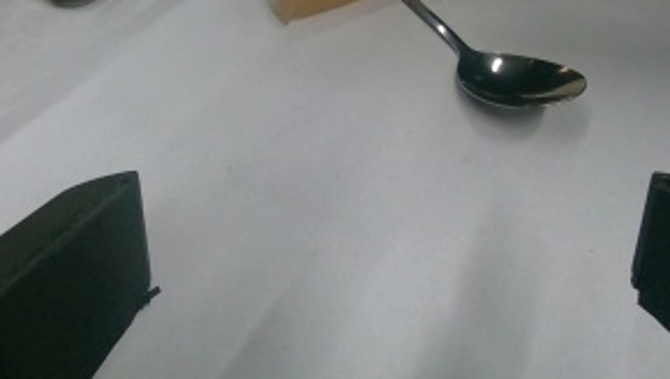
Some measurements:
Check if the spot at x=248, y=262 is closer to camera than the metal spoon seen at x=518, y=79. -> Yes
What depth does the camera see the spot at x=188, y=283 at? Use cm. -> 13.5 cm or so.
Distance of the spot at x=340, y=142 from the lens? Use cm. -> Roughly 16.8 cm from the viewpoint.
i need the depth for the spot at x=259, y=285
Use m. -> About 0.137 m.
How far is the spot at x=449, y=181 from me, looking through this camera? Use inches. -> Around 6.4 in.
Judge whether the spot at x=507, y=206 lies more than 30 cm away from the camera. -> No
